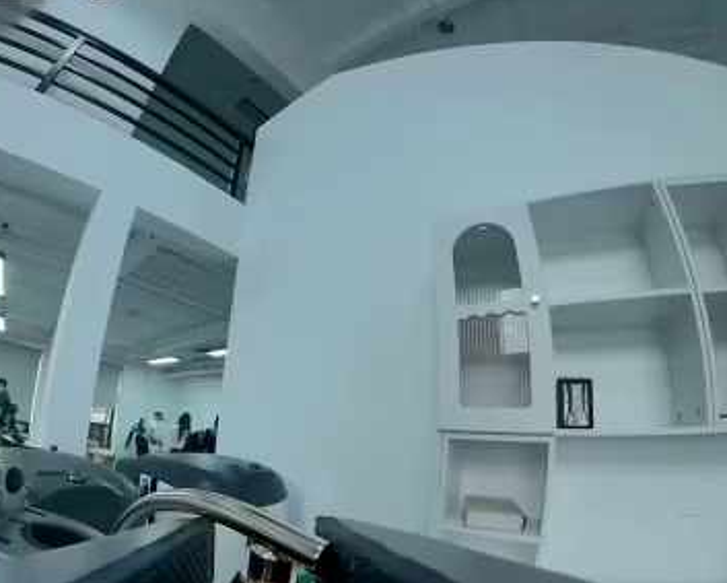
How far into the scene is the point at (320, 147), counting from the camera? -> Around 202 centimetres.
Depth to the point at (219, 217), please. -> Around 202 centimetres.
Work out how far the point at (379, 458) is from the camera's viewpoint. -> Around 109 centimetres.
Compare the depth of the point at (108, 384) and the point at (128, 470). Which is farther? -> The point at (108, 384).
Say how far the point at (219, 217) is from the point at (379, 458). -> Around 182 centimetres.
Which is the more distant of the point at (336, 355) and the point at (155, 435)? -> The point at (155, 435).
